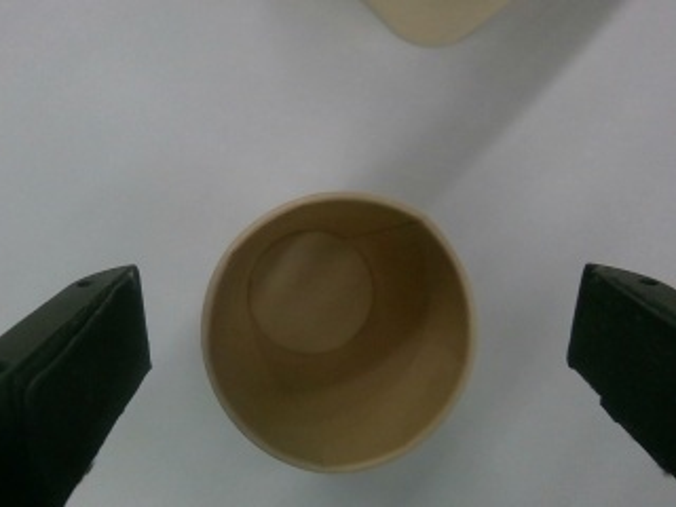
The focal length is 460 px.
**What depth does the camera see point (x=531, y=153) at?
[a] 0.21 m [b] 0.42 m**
a

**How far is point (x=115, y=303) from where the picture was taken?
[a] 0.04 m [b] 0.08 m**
b

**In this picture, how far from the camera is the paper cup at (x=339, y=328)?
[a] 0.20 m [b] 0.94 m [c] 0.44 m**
a

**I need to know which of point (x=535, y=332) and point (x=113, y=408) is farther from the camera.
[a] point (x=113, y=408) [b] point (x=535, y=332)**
b

